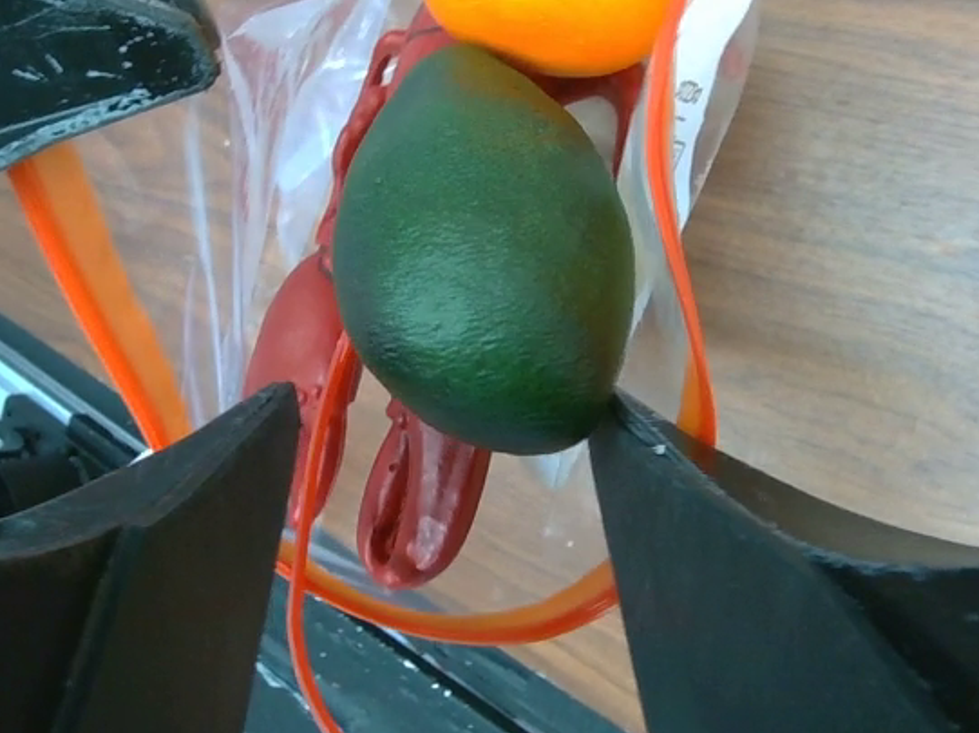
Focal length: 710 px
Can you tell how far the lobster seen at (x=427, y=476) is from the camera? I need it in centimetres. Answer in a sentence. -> The distance between the lens and the lobster seen at (x=427, y=476) is 16 cm.
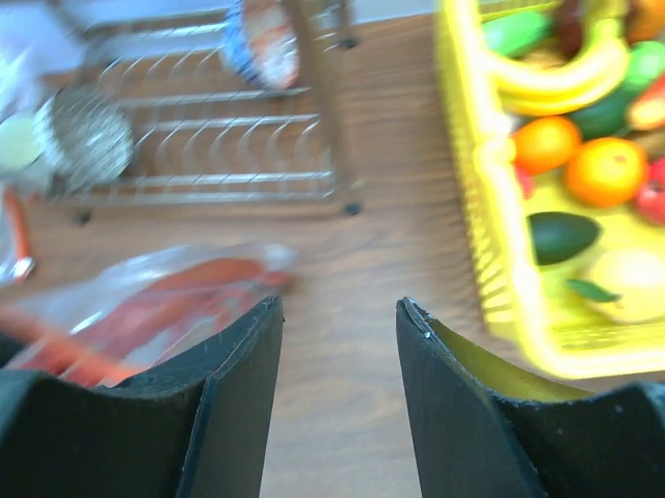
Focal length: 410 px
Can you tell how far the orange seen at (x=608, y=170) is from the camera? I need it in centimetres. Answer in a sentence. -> The distance between the lens and the orange seen at (x=608, y=170) is 42 cm.
